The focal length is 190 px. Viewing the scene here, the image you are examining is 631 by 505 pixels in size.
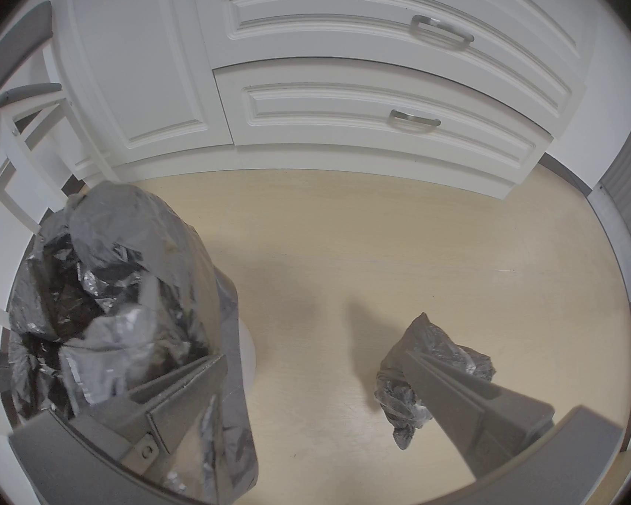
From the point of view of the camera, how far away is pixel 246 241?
0.369 m

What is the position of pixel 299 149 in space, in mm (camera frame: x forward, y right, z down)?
(429, -37, -245)

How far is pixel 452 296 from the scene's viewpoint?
1.004ft

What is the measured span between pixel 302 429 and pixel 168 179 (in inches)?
27.84

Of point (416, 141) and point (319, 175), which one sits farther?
point (319, 175)

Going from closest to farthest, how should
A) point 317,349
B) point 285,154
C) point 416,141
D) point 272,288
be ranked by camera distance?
point 317,349
point 272,288
point 416,141
point 285,154

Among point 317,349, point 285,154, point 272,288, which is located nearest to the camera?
point 317,349

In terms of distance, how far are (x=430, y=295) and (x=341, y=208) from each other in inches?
9.82

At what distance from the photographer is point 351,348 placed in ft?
0.873

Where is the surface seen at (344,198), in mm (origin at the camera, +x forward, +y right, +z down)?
(426, 66, -121)

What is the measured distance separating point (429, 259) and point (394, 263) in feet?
0.258

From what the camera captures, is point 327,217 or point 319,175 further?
point 319,175

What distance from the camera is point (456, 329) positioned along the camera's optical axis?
27.4cm

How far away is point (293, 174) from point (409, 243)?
324 mm

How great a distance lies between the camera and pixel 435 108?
295 millimetres

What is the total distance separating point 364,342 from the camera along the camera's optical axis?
0.889ft

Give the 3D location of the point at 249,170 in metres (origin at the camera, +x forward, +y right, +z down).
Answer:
(0.487, -0.178, -0.226)

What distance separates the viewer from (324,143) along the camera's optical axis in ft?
1.323

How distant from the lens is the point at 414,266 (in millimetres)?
338

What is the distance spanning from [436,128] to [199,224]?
558 mm

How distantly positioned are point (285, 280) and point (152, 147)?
53.1cm

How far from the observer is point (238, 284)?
323 mm

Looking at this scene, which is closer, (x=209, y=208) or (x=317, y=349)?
(x=317, y=349)
